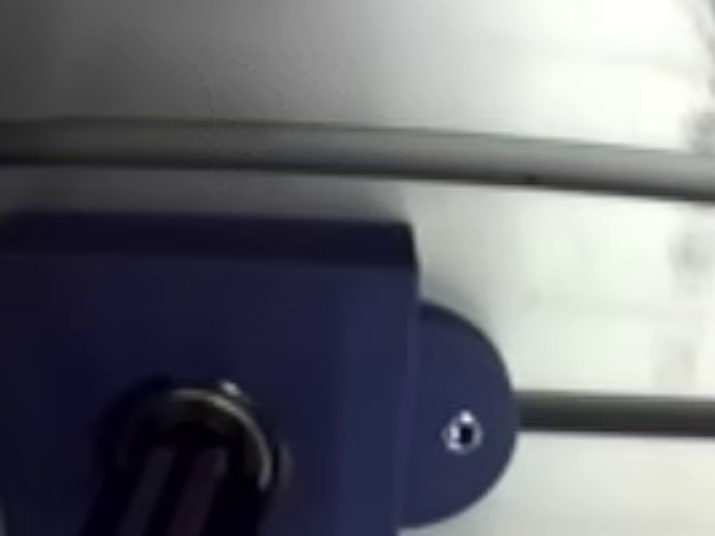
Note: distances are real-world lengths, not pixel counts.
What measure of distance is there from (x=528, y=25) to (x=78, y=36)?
0.079 meters

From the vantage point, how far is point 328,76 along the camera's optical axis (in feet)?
0.582

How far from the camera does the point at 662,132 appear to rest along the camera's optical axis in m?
0.180

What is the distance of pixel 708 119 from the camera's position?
179 millimetres

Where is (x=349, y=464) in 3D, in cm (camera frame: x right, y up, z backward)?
(-0.1, -3.4, -17.6)

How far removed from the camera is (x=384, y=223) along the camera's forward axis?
183 mm

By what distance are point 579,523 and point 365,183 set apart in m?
0.086

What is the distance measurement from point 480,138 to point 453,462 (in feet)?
0.201

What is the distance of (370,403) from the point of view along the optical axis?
0.566ft

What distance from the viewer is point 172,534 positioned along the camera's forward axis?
0.138 meters

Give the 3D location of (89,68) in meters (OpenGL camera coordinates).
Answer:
(-0.047, 0.036, -0.177)

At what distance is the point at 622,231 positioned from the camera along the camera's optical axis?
18.7cm

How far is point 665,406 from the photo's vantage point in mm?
204

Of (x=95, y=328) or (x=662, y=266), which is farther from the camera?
(x=662, y=266)

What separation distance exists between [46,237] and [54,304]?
12mm

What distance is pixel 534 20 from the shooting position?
0.174 m

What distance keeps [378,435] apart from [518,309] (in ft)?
0.126

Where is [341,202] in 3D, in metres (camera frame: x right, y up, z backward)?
(-0.003, 0.012, -0.185)

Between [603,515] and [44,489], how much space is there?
0.114 m
